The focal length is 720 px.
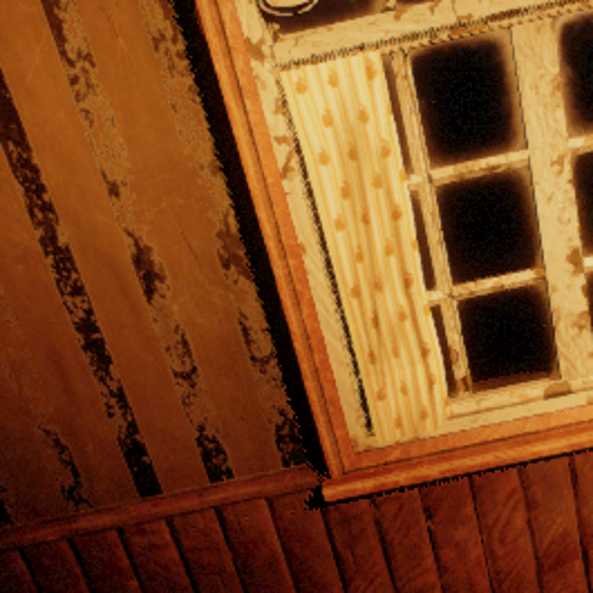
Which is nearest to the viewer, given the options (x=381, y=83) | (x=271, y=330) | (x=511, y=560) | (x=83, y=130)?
(x=381, y=83)

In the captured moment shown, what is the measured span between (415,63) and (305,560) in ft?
91.8

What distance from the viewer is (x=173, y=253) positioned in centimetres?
200

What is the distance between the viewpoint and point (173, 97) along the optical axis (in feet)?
6.16

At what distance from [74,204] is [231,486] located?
3.03 feet

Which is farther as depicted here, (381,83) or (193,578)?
(193,578)

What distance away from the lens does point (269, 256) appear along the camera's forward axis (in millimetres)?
1892

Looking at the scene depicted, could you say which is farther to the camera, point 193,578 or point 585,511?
point 193,578

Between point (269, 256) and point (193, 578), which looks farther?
point (193, 578)

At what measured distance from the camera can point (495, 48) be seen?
2093cm

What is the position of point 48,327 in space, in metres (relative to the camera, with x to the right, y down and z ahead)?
(-0.67, 0.09, 2.10)

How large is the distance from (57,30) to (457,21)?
0.97 meters

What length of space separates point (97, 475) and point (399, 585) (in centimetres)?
100

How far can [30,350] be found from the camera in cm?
213

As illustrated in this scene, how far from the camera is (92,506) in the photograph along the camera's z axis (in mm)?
2278

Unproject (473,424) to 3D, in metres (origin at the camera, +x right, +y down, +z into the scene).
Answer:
(0.52, 0.38, 2.03)

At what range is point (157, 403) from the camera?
84.7 inches

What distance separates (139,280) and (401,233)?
28.6 inches

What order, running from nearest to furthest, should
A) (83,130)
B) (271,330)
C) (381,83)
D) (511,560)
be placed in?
(381,83) < (83,130) < (271,330) < (511,560)

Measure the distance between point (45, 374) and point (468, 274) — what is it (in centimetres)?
786

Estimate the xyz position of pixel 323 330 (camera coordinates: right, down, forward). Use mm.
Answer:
(84, 96, 1981)

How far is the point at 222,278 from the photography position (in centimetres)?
201

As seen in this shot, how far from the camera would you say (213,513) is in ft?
7.24
